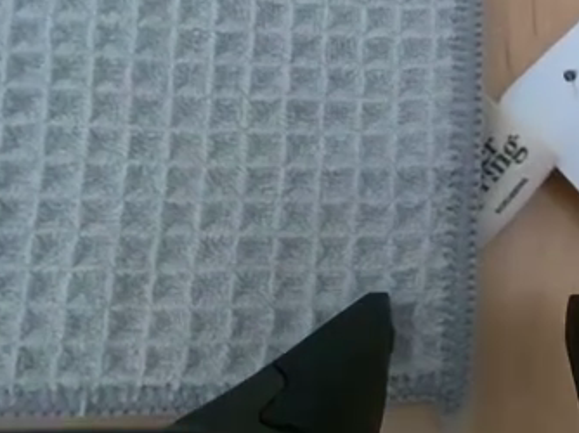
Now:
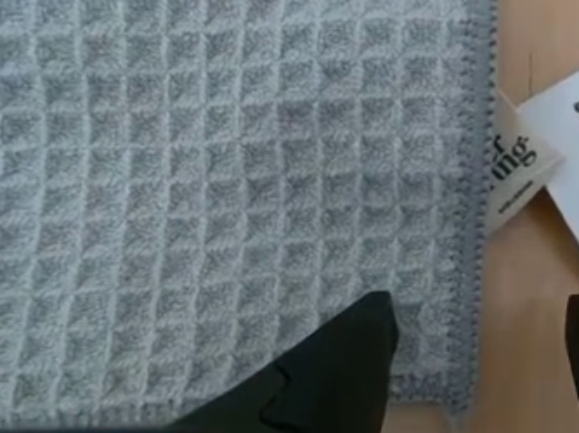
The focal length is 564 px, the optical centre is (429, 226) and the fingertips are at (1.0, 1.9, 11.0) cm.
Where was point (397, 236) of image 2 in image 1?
[391, 236]
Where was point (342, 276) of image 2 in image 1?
[337, 275]
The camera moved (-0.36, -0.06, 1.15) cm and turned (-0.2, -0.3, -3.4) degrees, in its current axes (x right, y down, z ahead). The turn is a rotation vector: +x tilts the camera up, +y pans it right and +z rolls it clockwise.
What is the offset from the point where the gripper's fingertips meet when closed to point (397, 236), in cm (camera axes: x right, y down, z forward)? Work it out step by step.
Same point in image 1: (391, 236)
Lens distortion: small, but the shift is too small to rely on once the turn is undone
Depth by eye ≈ 11.1 cm
Right of the camera = (x − centre x) × depth / focal length = (397 − 429) × 11.1 / 564 = -0.6 cm
Down from the camera = (y − centre y) × depth / focal length = (236 − 226) × 11.1 / 564 = 0.2 cm
Offset = (right, down, depth) − fingertips = (-0.6, 0.2, 11.1) − (1.0, 1.9, 11.0) = (-1.6, -1.7, 0.1) cm
If I closed now, would that point be between the fingertips? maybe
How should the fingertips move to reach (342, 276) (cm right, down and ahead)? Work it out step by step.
Same point in image 1: (337, 275)
Lens distortion: small
Corrected for the turn = (337, 275) rotated by (0.2, 0.3, 3.4) degrees = (337, 268)
Parallax in y = 268 − 276 = -8 px, too small to triangulate
Depth by eye ≈ 11.0 cm
Right of the camera = (x − centre x) × depth / focal length = (342 − 429) × 11.0 / 564 = -1.7 cm
Down from the camera = (y − centre y) × depth / focal length = (276 − 226) × 11.0 / 564 = 1.0 cm
Offset = (right, down, depth) − fingertips = (-1.7, 1.0, 11.0) − (1.0, 1.9, 11.0) = (-2.7, -0.9, 0.0) cm
If I closed now, would that point be between the fingertips? maybe
